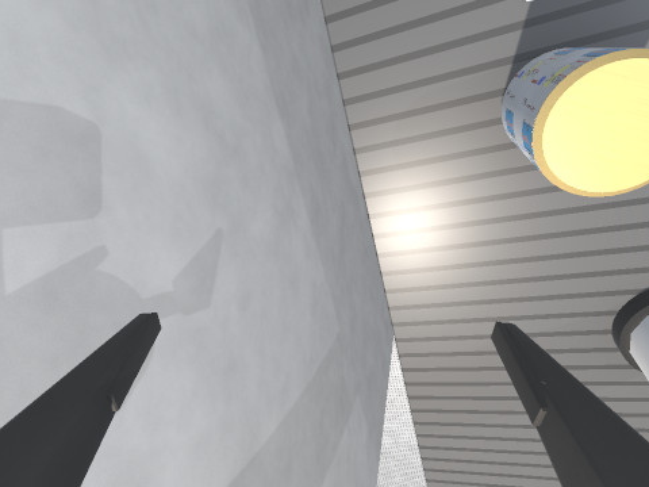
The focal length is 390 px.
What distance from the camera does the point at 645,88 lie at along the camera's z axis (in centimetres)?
19.1

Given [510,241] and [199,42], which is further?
[510,241]

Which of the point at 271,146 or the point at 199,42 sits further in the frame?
the point at 271,146

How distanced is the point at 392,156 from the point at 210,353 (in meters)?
0.22

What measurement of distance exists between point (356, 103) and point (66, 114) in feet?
0.70

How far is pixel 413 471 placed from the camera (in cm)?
167.0

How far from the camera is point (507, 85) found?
29.9 cm

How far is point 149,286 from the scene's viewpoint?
239 millimetres

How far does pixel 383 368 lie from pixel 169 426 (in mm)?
694

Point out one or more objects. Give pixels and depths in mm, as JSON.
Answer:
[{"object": "can", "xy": [603, 117], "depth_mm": 200}]

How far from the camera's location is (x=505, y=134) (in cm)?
31.4

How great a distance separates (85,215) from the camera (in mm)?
202

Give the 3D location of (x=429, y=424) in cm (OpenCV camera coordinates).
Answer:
(12.6, 21.7, 47.2)

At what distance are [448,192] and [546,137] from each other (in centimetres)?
13.6

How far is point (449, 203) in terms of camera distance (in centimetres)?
34.8

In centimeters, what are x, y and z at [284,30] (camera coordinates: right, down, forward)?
(-5.5, -29.5, 53.5)

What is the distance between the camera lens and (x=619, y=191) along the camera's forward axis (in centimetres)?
21.4
